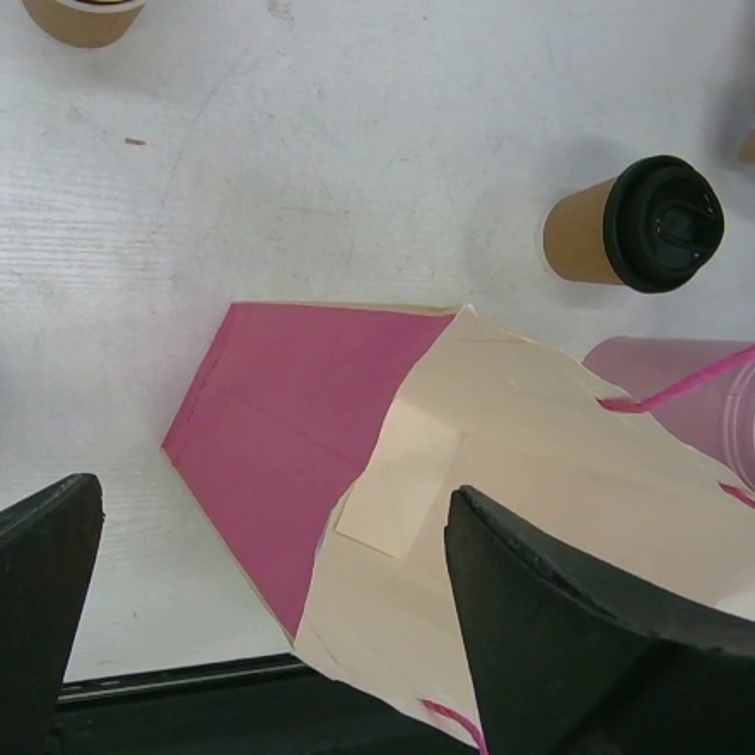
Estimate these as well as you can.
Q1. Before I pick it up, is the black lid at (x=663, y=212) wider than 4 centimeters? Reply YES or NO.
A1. YES

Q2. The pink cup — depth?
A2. 43.4 centimeters or so.

